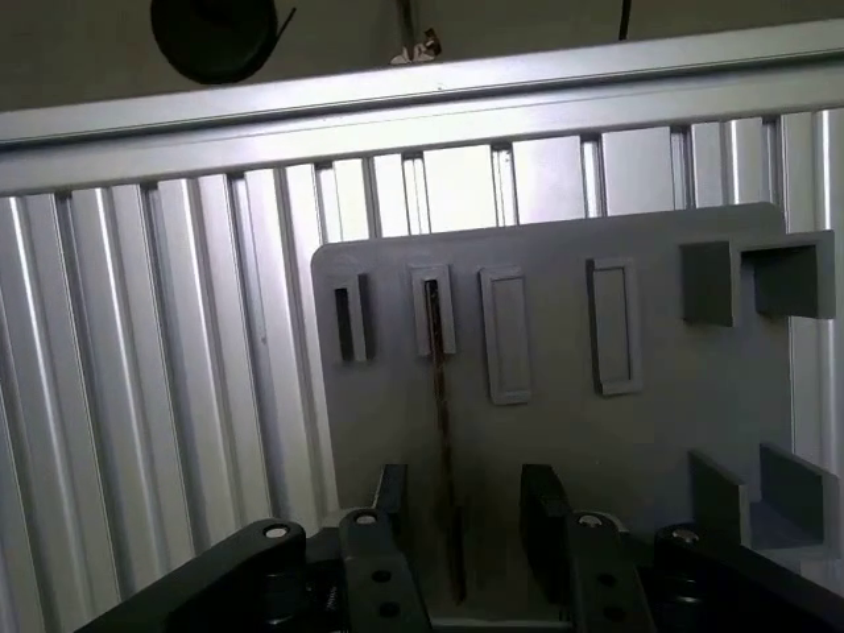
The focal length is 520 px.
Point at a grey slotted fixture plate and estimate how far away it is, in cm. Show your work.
Position in the image: (673, 385)
Edges: (333, 440), (788, 395)
Apparent size = √((788 - 333)² + (440 - 395)²) = 457 px
True size ≈ 20.4 cm
Distance from the camera = focal length · true size / apparent size = 520 · 20.4 / 457 = 23.2 cm
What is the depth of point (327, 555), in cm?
10.6
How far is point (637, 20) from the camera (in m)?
0.969
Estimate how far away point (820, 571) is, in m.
0.243
